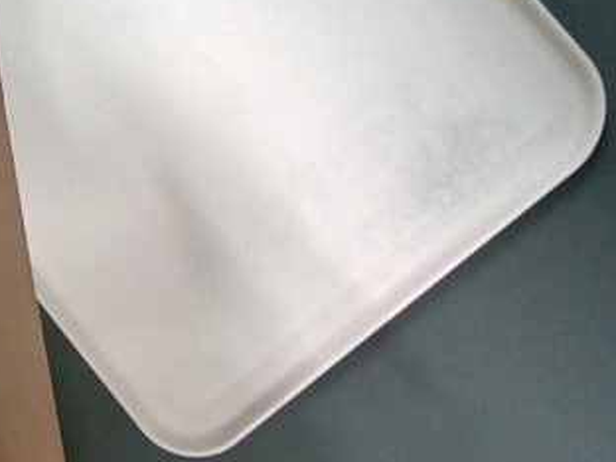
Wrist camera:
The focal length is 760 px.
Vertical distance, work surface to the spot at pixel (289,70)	0.0 cm
